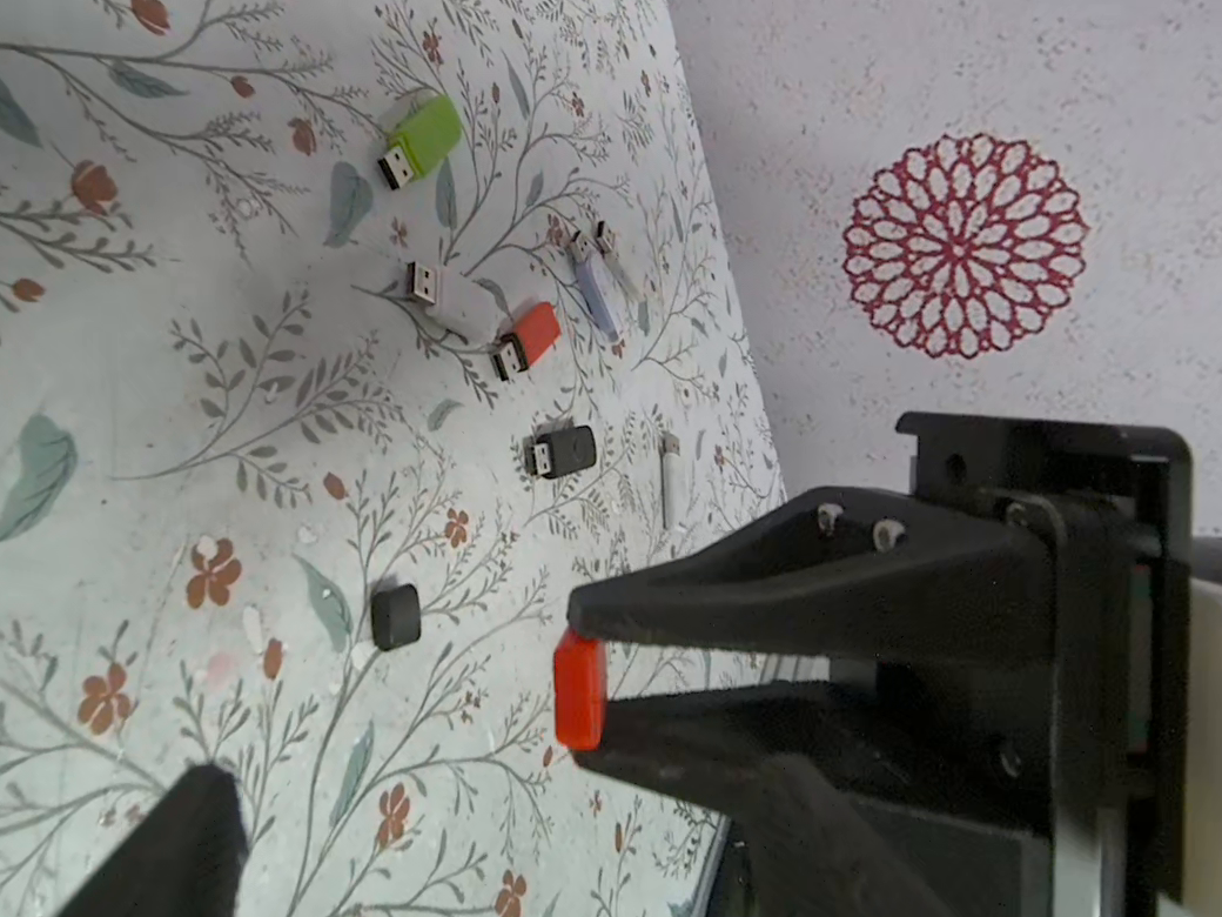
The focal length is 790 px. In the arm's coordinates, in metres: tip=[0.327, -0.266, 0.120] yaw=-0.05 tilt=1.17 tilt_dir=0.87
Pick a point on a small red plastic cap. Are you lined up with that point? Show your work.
Small red plastic cap: at (576, 710)
Where the gripper would land if it went straight down: (33, 749)
Offset right in the image: about 0.052 m
Offset up in the image: about 0.007 m
Image right, in the arm's axes = (cos(yaw), sin(yaw)) = (cos(-0.05), sin(-0.05)) = (0.999, -0.050)
Image up, in the arm's axes = (-sin(yaw), cos(yaw)) = (0.050, 0.999)
Move = offset right * image right + offset up * image up = 0.052 * (0.999, -0.050) + 0.007 * (0.050, 0.999) = (0.052, 0.004) m
Goal = tip + move = (0.327, -0.266) + (0.052, 0.004) = (0.379, -0.262) m
Length of the move = sqrt(0.052^2 + 0.004^2) = 0.052 m
Lined up (within 0.02 m)? 0.052 >= 0.02, so no
